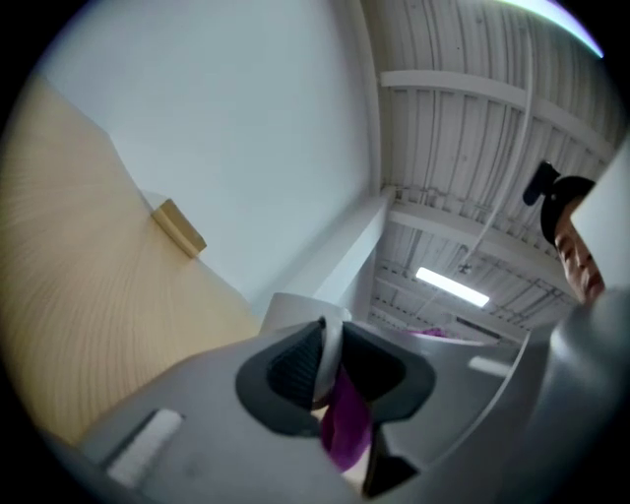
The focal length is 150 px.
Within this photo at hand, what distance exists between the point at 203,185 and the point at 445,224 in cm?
232.0

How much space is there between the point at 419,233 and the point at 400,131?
1.584 metres

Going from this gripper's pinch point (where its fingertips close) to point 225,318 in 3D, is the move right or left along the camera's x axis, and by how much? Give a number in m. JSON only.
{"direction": "left", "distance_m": 0.281}

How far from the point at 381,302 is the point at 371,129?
474.6 cm

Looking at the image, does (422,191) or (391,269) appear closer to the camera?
(422,191)

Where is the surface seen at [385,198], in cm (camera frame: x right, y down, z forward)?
(79.4, -66.2, 176.0)

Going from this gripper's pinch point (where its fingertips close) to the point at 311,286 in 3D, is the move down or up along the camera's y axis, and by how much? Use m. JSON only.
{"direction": "down", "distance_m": 0.238}

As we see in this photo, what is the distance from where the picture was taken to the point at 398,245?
268.9 centimetres

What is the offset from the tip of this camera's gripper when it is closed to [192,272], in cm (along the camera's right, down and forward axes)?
(-43.8, 2.0, 28.2)

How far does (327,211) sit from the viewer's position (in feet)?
4.180

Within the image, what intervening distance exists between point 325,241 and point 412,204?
4.881 feet

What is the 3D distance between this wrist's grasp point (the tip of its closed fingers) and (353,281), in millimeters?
2532

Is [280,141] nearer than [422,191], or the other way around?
[280,141]

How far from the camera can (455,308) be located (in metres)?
2.489

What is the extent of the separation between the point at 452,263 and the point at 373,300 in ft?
10.049

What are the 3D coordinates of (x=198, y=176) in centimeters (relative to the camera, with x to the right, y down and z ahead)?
(-52.8, -31.1, 48.0)

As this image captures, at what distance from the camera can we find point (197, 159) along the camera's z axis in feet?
1.470

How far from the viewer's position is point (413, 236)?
2320 mm

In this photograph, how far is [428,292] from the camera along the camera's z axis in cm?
283.5

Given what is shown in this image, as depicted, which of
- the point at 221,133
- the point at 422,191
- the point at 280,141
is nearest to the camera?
the point at 221,133

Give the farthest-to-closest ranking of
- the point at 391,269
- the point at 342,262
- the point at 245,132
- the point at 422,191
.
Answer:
the point at 391,269, the point at 422,191, the point at 342,262, the point at 245,132

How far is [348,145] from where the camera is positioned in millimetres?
1164

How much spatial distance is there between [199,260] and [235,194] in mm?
366

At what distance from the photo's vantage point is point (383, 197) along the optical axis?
177.9cm

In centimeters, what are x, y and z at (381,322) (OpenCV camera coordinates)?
(214.5, 267.6, 494.7)

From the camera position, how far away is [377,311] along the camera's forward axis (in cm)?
464.5

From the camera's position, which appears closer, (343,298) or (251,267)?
(251,267)
